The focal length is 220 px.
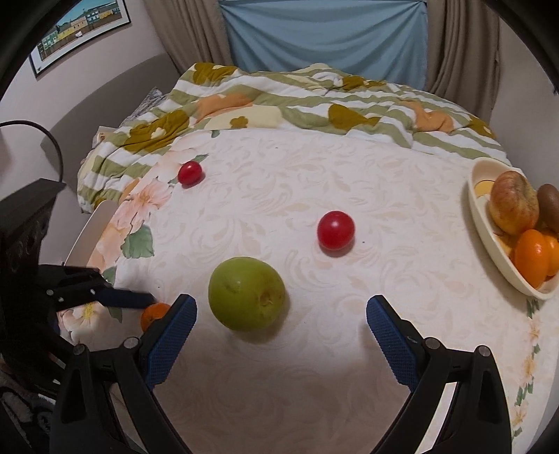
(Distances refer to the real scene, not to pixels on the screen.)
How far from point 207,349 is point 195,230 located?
12.4 centimetres

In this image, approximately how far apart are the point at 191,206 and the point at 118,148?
82.1cm

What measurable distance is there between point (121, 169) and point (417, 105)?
1.227m

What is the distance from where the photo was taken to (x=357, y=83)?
795 mm

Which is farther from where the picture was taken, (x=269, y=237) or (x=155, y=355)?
(x=269, y=237)

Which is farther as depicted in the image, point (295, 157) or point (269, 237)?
point (295, 157)

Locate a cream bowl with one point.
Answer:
[489,231]

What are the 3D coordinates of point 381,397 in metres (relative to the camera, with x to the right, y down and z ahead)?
(0.073, 0.114, 0.109)

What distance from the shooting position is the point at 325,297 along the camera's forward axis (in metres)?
0.160

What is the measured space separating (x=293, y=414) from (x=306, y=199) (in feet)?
0.634

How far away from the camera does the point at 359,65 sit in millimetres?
976

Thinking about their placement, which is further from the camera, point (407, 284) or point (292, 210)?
point (292, 210)

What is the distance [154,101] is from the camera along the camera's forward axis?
960mm

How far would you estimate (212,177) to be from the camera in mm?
260

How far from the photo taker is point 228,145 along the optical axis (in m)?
0.299

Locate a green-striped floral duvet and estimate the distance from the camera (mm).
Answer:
(314, 101), 651 mm

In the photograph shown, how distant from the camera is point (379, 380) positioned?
0.117 metres

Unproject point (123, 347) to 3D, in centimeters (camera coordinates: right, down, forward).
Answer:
(-6.2, 4.3, 6.0)

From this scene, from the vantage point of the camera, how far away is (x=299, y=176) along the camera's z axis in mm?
236

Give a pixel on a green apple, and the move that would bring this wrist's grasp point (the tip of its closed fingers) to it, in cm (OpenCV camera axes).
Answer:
[246,293], offset (-2.1, -0.4, -0.6)
